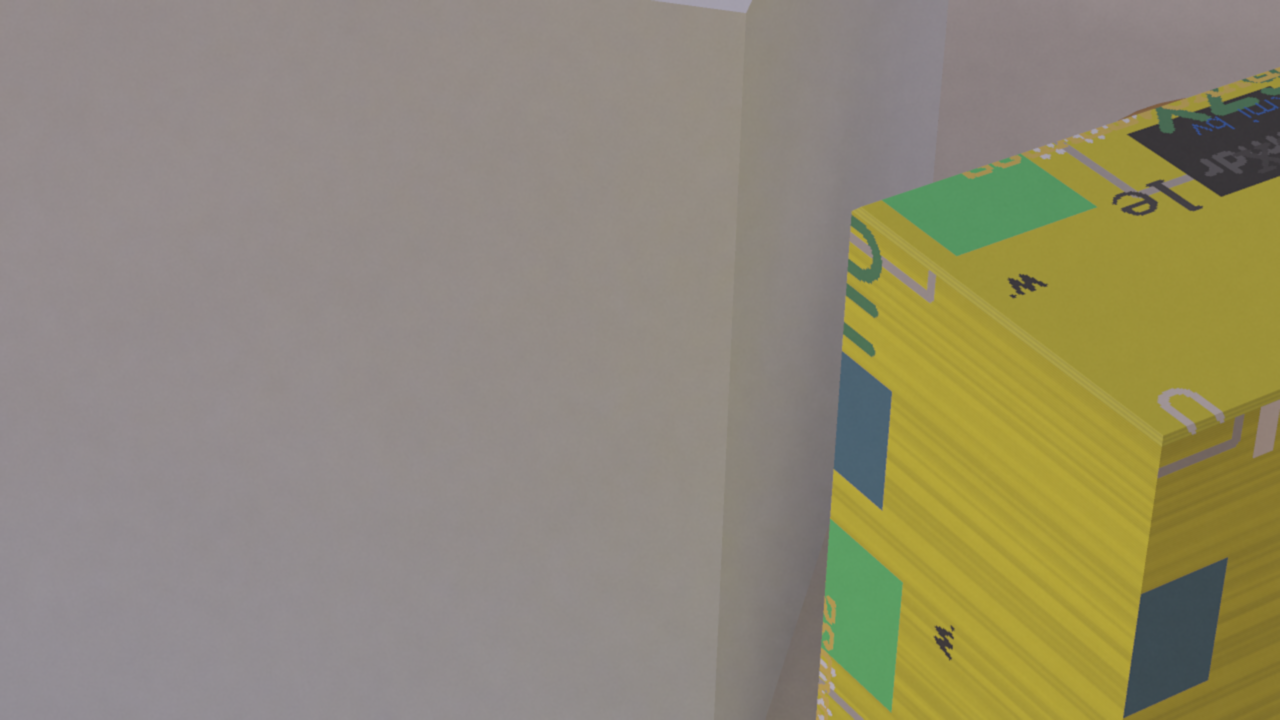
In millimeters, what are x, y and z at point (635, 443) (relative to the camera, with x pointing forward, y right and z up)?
(616, -1, -17)

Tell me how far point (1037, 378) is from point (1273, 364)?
0.03 metres

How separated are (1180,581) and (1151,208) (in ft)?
0.17

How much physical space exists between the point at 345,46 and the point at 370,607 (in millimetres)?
135

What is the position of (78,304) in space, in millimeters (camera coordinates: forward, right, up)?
(631, -114, 11)

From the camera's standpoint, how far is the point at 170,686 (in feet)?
2.24

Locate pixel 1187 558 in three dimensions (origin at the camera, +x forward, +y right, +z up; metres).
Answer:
(0.362, 0.064, -0.023)

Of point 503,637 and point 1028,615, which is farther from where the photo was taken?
point 503,637

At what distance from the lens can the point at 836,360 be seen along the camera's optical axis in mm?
759

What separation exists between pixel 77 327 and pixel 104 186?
1.43 inches

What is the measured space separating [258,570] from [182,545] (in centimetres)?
1.7

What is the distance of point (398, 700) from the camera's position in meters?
0.67

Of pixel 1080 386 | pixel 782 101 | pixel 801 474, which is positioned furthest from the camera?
pixel 801 474

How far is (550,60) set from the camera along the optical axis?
572mm

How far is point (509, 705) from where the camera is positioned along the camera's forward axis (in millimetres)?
662

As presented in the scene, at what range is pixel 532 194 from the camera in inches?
23.19

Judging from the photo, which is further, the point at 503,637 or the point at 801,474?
the point at 801,474

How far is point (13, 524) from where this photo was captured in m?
0.67

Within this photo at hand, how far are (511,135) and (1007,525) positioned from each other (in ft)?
0.73

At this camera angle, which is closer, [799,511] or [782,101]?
[782,101]

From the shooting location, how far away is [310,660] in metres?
0.67

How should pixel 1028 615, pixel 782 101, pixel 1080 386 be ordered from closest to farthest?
pixel 1080 386 → pixel 1028 615 → pixel 782 101

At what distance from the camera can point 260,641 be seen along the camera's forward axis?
0.67 meters
